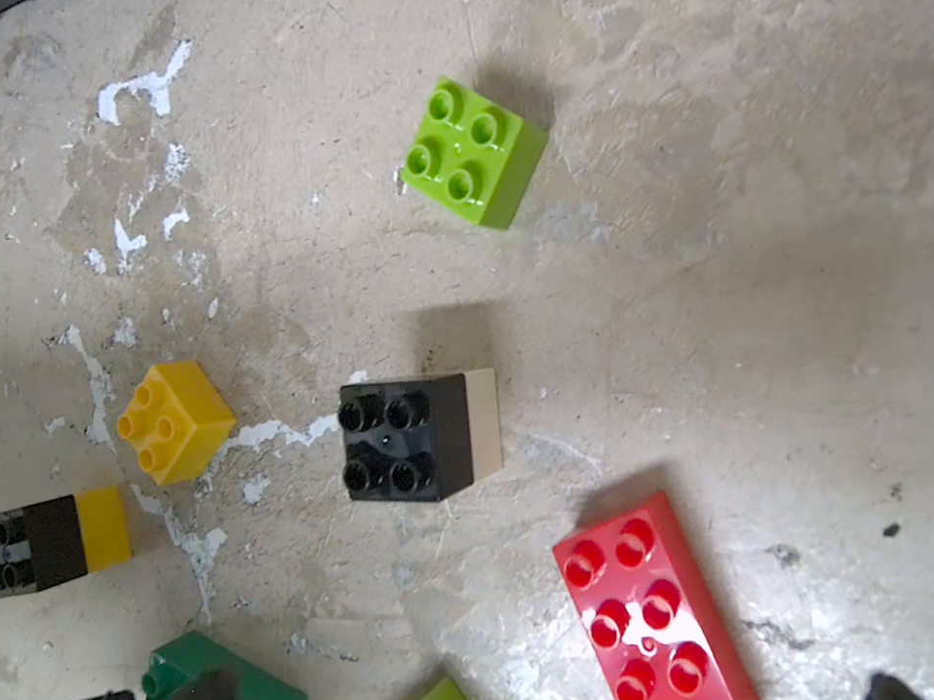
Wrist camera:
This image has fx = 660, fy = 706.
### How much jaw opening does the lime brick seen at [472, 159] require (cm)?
3.6 cm

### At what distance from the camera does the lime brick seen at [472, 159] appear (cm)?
19.4 cm

